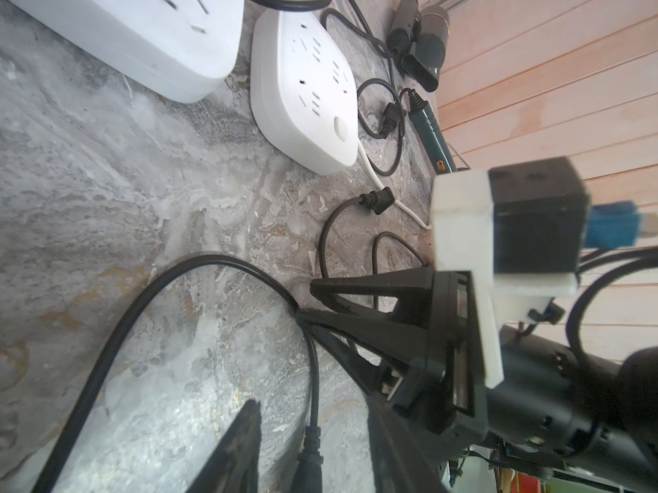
Operator: Check whether pixel <336, 183> lies at a greater depth than the black plug seen at <307, 452>. Answer yes or no.
Robot: yes
Operator: Depth reading at pixel <371, 320> in cm? Reply in plain English.
Robot: Pixel <371, 320> sits about 16.1 cm away.
Operator: Estimate how far from the lens pixel <137, 181> is. (in cm) Reply in plain English.
Robot: 12.1 cm or so.
Operator: Find the distance between pixel <123, 224> and the camera. (in cm) Reply in plain English.
Robot: Maybe 11.5 cm.
Operator: How far into the scene is pixel <334, 46>, counting from the camera in cm? Reply in plain English.
Robot: Estimated at 22.5 cm.
Operator: Which of pixel <34, 420> or pixel <622, 40> is the shorter distance from the camera? Reply in plain English.
Robot: Should be pixel <34, 420>.
